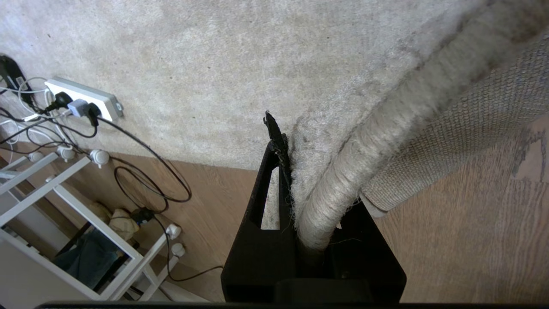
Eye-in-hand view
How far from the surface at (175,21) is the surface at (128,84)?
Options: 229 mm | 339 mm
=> 229 mm
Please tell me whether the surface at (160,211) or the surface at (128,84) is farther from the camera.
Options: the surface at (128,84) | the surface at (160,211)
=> the surface at (160,211)
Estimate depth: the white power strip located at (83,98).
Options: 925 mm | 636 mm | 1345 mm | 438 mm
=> 636 mm
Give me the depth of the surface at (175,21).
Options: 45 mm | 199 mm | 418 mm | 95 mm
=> 418 mm
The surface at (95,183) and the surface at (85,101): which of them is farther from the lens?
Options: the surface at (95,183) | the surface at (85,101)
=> the surface at (95,183)
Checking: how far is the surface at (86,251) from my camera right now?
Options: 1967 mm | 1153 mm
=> 1153 mm
